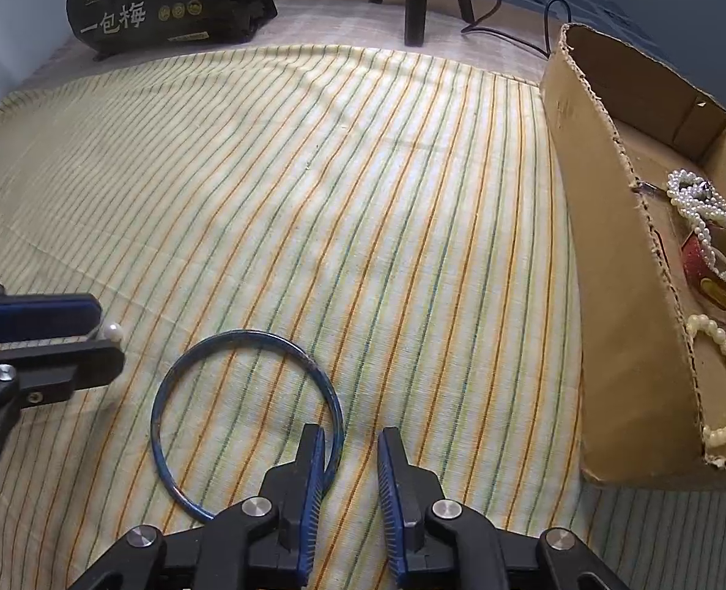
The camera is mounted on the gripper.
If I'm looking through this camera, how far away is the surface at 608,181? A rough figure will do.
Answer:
Looks like 4 inches.
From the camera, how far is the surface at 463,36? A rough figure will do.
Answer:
11 inches, roughly.
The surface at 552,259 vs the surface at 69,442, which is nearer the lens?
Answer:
Pretty sure it's the surface at 69,442.
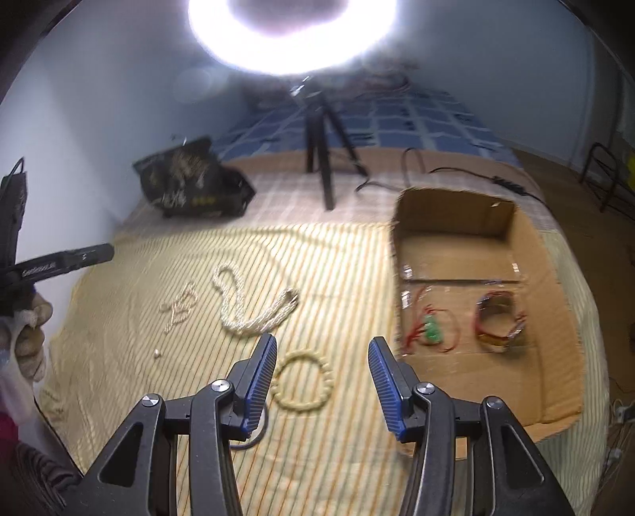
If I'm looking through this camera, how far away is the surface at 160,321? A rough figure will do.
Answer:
Looks like 11 inches.
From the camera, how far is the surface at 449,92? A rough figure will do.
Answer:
40 inches, roughly.
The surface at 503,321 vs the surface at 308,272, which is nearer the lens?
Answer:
Pretty sure it's the surface at 503,321.
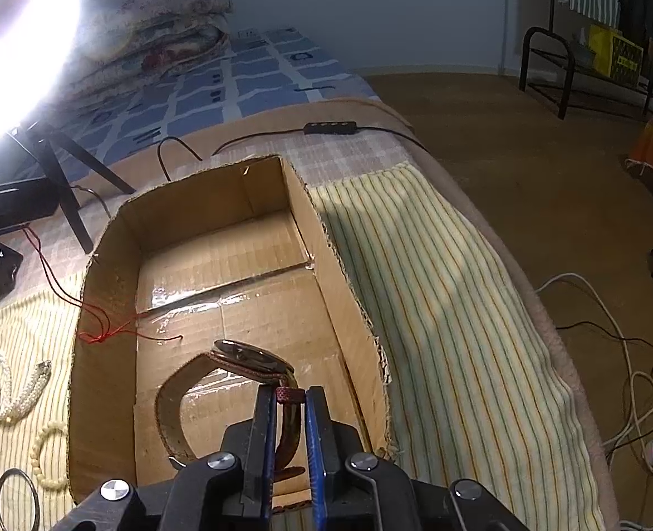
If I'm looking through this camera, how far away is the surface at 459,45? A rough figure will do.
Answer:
Looks like 57 inches.
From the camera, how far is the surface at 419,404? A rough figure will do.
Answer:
8 inches, roughly.
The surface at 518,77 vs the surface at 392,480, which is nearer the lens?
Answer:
Pretty sure it's the surface at 392,480.
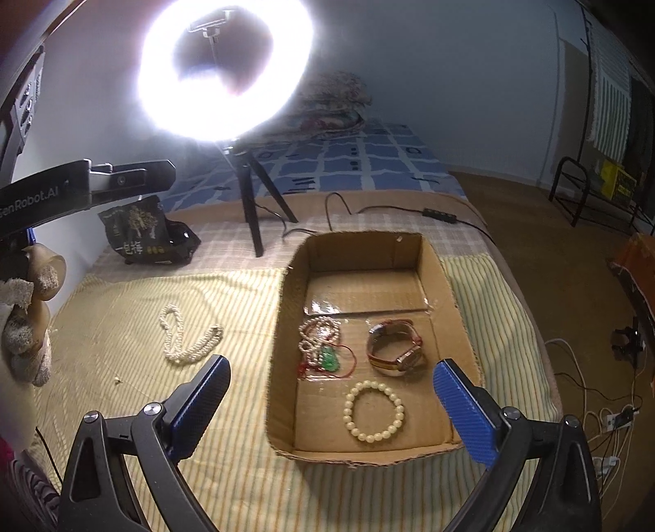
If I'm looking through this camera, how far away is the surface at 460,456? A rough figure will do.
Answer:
Looks like 7 inches.
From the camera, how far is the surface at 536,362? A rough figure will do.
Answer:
9 inches, roughly.
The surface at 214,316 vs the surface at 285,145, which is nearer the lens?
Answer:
Pretty sure it's the surface at 214,316.
